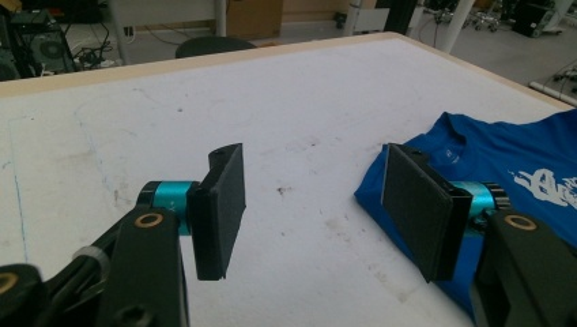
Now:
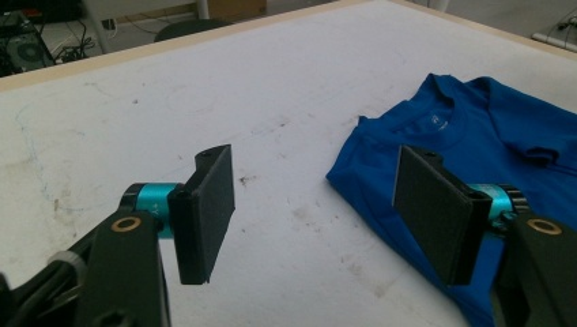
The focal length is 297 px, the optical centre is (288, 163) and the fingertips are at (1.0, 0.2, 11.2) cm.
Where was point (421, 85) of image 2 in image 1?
[436, 121]
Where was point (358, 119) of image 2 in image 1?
[381, 147]
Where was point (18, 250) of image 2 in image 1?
[86, 230]
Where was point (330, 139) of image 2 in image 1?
[356, 162]
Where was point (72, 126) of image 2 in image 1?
[125, 126]
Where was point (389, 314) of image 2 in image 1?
[411, 317]
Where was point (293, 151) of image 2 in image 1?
[323, 169]
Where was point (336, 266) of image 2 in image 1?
[364, 272]
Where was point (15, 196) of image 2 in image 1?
[80, 184]
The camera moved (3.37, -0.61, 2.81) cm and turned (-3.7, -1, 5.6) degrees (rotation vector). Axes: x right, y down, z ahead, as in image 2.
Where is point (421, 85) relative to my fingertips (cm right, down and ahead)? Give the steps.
Match in image 1: (436, 121)
Lens distortion: small
Corrected for the turn = (436, 121) rotated by (3.7, 1, -5.6) degrees = (439, 86)
Disparity in x = 439 - 421 = 18 px
Pixels from centre = 439 - 288 = 151 px
Depth = (focal length * move right - pixels from centre * move ahead) / disparity = (297 * 3.37 - 151 * 2.81) / 18 = (1000.89 - 424.31) / 18 = 576.58 / 18 = 32.0 cm
Right of the camera = (x - centre x) * depth / focal length = (421 - 288) * 32.0 / 297 = 14.3 cm
Down from the camera = (y - centre y) * depth / focal length = (85 - 163) * 32.0 / 297 = -8.4 cm
Offset = (right, down, depth) - fingertips = (14.3, -8.4, 32.0) - (1.0, 0.2, 11.2) = (13.3, -8.6, 20.8) cm
Is that point where the fingertips would close? no
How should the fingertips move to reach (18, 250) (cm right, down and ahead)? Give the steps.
Match in image 1: (86, 230)
Lens distortion: small
Corrected for the turn = (86, 230) rotated by (3.7, 1, -5.6) degrees = (103, 228)
Disparity in x = 103 - 18 = 85 px
Pixels from centre = 103 - 288 = -185 px
Depth = (focal length * move right - pixels from centre * move ahead) / disparity = (297 * 3.37 - (-185) * 2.81) / 85 = (1000.89 - (-519.85)) / 85 = 1520.74 / 85 = 17.9 cm
Right of the camera ≈ -16.5 cm
Down from the camera ≈ 5.3 cm
Offset = (right, down, depth) - fingertips = (-16.5, 5.3, 17.9) - (1.0, 0.2, 11.2) = (-17.5, 5.1, 6.7) cm
Is that point where the fingertips would close? no
